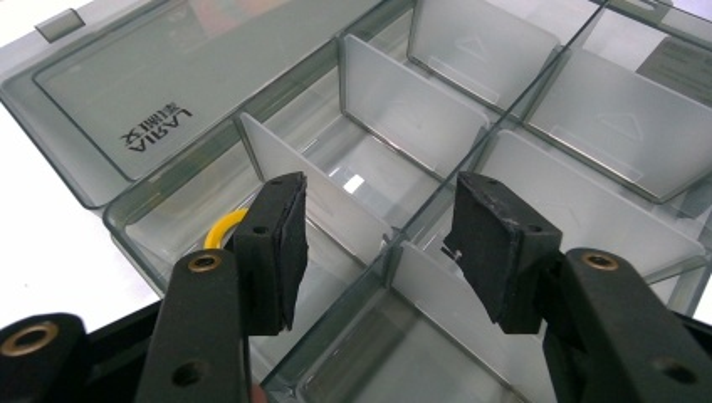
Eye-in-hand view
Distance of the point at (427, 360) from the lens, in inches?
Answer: approximately 5 inches
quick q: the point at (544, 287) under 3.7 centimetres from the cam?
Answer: nope
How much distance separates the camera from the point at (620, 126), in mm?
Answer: approximately 135 millimetres
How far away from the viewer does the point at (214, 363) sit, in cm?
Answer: approximately 4 centimetres
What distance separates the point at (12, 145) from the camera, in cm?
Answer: approximately 16 centimetres
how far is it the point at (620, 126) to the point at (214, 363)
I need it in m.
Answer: approximately 0.16 metres
